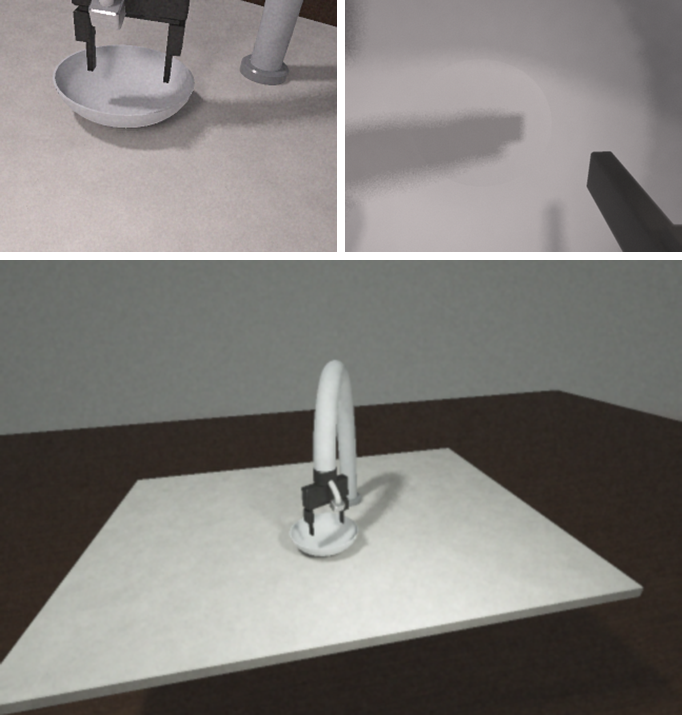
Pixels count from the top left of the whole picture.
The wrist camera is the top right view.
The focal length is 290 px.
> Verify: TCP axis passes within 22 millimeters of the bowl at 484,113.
yes
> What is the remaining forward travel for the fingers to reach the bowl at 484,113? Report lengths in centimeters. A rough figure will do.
5 centimeters or so.
